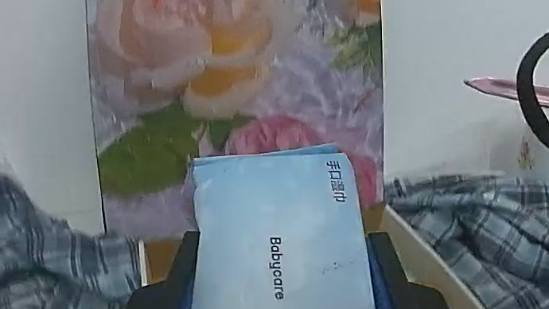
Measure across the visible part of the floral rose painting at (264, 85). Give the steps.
Physical span ≈ 29.2 cm
Endpoints: (92, 91), (381, 81)
Apparent span = √((381 − 92)² + (91 − 81)²) = 289 px
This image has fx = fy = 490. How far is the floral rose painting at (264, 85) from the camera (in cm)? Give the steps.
Distance = focal length × physical span / apparent span = 490 × 29.2 / 289 = 49.5 cm
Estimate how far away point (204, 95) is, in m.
0.467
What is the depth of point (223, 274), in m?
0.096
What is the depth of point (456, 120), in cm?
62.6
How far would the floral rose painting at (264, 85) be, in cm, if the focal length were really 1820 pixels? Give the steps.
Distance = focal length × physical span / apparent span = 1820 × 29.2 / 289 = 183.9 cm
